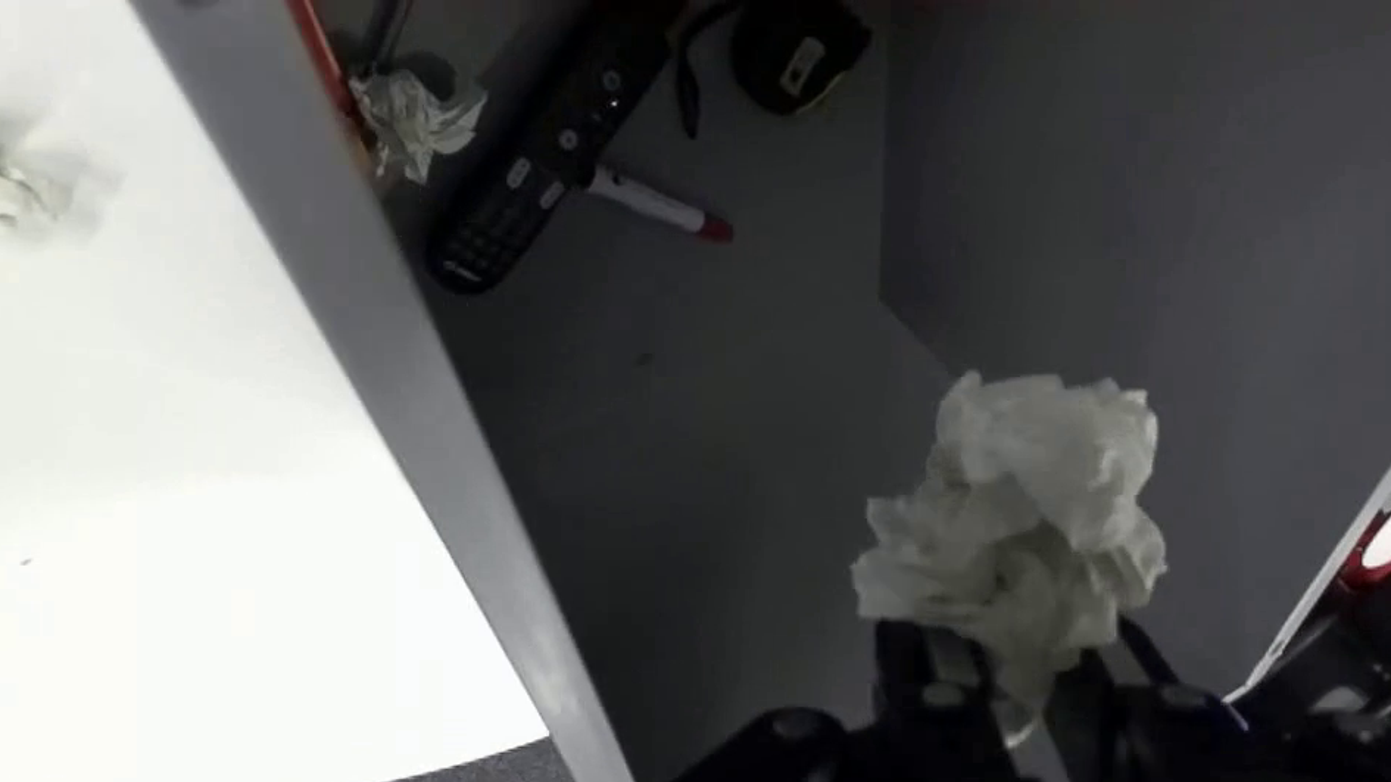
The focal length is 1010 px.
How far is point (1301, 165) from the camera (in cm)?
43.6
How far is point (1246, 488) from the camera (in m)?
0.55
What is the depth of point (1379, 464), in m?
0.46
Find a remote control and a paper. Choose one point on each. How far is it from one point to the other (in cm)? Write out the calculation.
Remote control: at (542, 164), depth ~ 59.0 cm
Paper: at (424, 127), depth ~ 55.1 cm
Gap in the image plane ~ 5.4 cm
Depth gap = 59.0 - 55.1 = 3.9 cm
Distance = sqrt(gap in the image plane**2 + depth gap**2) = sqrt(5.4**2 + 3.9**2) = 6.7 cm
